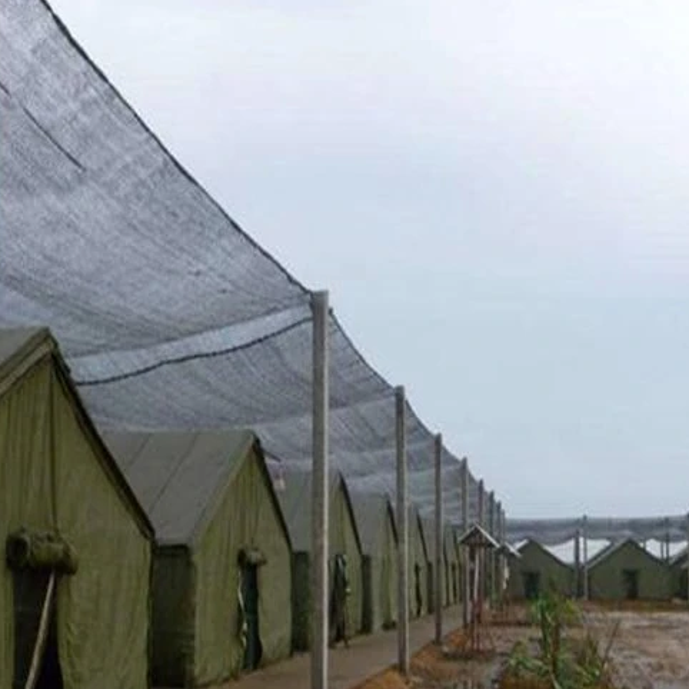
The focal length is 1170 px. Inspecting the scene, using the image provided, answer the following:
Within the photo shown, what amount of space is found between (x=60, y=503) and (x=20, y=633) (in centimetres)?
100

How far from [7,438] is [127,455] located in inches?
237

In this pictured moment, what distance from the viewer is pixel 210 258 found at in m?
6.68

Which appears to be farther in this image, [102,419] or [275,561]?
[275,561]

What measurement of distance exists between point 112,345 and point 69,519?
5.63 feet

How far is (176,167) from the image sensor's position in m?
5.56

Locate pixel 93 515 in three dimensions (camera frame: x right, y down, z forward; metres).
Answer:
(-2.02, 1.38, 9.47)

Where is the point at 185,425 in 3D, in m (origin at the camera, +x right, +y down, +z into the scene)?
(-1.58, 0.81, 11.68)

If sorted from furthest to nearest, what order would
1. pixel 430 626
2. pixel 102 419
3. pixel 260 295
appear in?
pixel 430 626 > pixel 102 419 > pixel 260 295

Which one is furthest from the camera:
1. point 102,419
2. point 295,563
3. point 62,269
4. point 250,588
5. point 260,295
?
point 295,563

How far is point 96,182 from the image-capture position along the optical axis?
5.41m

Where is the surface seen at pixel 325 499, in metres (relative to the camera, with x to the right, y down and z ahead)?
(-0.16, 1.29, 9.70)

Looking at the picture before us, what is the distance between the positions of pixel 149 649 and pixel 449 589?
1201 inches

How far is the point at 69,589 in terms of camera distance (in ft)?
29.1

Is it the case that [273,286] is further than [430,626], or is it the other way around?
[430,626]

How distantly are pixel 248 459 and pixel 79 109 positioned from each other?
8.98 meters

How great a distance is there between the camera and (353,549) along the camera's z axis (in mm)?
20940

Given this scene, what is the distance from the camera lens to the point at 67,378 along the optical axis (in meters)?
8.64

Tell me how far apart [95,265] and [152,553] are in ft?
16.9

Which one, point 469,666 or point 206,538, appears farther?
point 469,666

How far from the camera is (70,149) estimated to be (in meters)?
5.13

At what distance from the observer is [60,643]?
343 inches

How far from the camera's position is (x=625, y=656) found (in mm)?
19528
